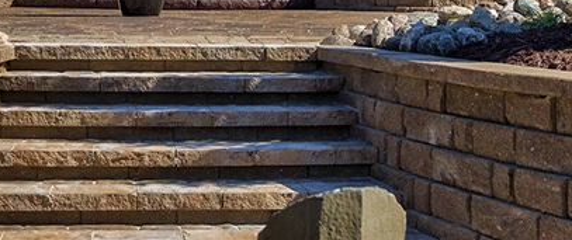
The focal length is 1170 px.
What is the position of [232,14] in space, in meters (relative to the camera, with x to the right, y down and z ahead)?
(-0.57, -1.13, 12.53)

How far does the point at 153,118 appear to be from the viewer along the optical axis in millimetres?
6555

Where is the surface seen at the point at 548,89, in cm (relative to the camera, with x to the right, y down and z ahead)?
(105, -12, 482)

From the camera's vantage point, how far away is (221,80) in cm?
694

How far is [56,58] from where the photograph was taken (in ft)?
23.3

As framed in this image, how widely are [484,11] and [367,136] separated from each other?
137cm

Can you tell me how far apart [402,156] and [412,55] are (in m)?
0.61

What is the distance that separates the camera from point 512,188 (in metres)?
5.09

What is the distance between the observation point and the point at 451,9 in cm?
878

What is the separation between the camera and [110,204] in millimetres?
5759

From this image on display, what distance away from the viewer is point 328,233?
111 inches

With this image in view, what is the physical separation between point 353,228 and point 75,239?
9.44 ft

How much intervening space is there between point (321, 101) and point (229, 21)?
13.6 ft

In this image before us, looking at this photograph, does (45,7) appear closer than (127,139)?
No

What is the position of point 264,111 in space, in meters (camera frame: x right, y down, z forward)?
(-0.12, -0.05, 6.68)

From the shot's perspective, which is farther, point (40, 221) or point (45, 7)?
point (45, 7)

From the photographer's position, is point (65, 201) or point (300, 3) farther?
point (300, 3)

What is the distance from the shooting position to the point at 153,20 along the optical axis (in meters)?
11.0

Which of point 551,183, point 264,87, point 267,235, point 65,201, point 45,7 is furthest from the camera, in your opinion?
point 45,7

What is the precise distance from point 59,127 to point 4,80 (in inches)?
21.1

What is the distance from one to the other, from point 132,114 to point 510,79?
7.70ft

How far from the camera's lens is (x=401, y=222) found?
297cm

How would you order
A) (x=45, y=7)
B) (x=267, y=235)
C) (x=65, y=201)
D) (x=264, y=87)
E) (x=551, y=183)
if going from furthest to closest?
(x=45, y=7) > (x=264, y=87) > (x=65, y=201) > (x=551, y=183) > (x=267, y=235)
